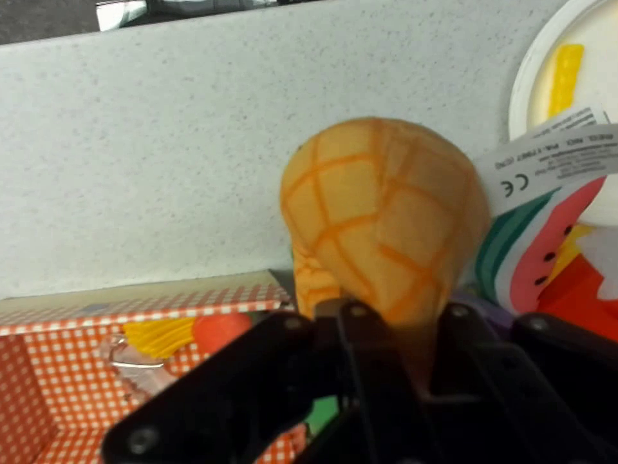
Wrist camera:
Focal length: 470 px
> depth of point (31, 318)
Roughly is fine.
0.30 meters
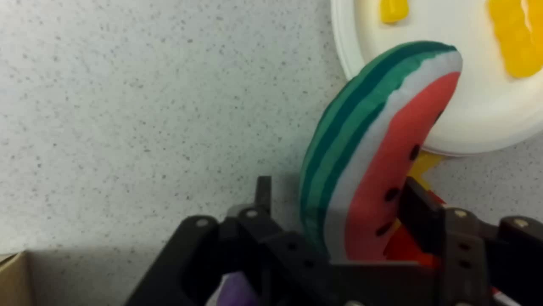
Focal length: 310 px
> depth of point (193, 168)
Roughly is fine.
0.18 meters
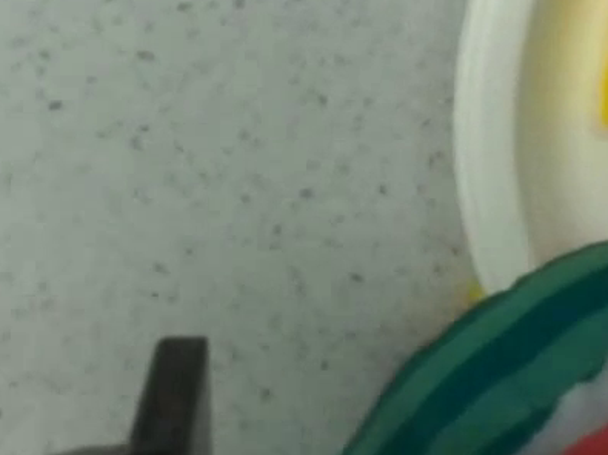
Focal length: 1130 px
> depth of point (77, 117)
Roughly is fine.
0.22 meters
